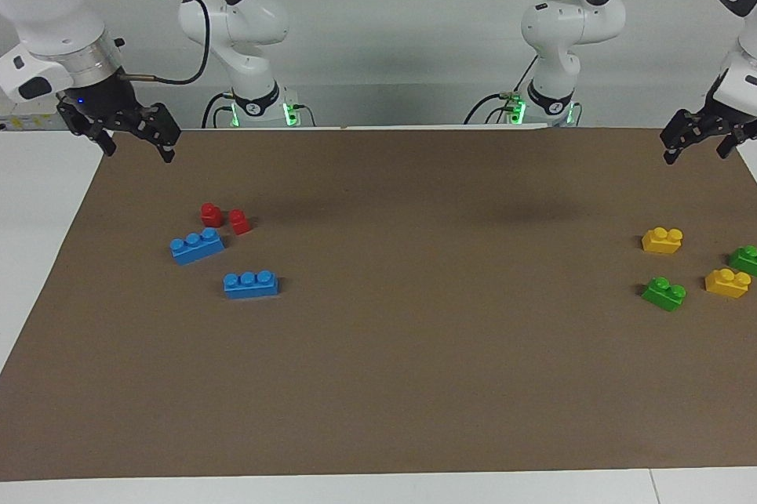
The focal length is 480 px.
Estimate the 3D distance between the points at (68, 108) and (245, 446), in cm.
58.1
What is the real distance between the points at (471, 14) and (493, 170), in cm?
78.8
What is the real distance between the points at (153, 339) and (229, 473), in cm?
29.5
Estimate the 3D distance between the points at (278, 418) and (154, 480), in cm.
20.7
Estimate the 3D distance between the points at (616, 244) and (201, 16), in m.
1.051
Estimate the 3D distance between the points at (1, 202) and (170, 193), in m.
0.369
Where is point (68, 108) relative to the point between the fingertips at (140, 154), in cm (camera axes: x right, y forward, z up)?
-5.3, -8.1, 5.1
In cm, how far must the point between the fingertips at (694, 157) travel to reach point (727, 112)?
13.2
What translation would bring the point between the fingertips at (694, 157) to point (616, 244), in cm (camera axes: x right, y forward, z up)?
-1.3, 26.2, -15.4
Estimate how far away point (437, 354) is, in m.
0.899
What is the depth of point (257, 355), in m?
0.893
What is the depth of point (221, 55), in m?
1.163
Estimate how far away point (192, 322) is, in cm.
92.5
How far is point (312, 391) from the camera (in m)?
0.858
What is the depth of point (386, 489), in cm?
76.9
